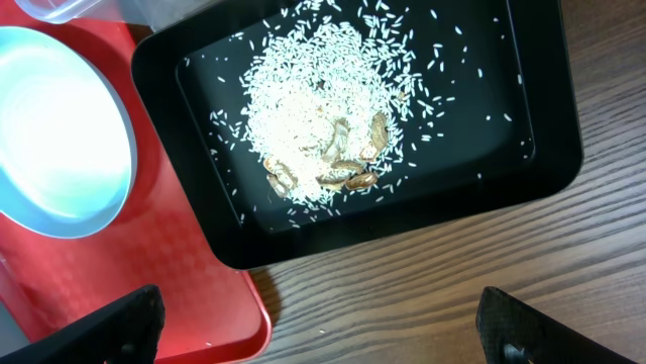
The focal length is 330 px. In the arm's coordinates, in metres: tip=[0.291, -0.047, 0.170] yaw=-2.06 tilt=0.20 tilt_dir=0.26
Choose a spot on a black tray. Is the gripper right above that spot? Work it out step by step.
Black tray: at (546, 161)
Going straight down, the gripper lands at: (351, 165)
Offset right in the image ≈ 0.139 m
Offset up in the image ≈ 0.011 m
Image right, in the arm's axes = (cos(yaw), sin(yaw)) = (cos(-2.06), sin(-2.06)) = (-0.470, -0.883)
Image up, in the arm's axes = (-sin(yaw), cos(yaw)) = (0.883, -0.470)
Move = offset right × image right + offset up × image up = 0.139 × (-0.470, -0.883) + 0.011 × (0.883, -0.470) = (-0.056, -0.128) m
Target = tip + move = (0.291, -0.047) + (-0.056, -0.128) = (0.235, -0.175) m
Distance to move = √((-0.056)² + (-0.128)²) = 0.140 m
Lined up (within 0.02 m)? 0.140 ≥ 0.02, so no
